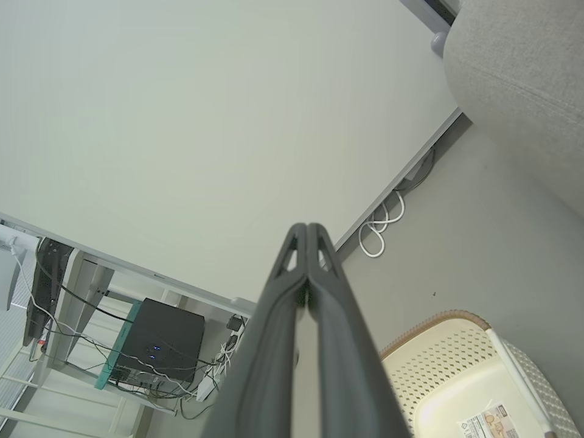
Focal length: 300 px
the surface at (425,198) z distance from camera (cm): 78
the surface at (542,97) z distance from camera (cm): 22
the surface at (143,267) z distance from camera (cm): 96
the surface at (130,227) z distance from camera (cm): 87
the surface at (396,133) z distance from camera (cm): 73
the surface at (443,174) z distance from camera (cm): 76
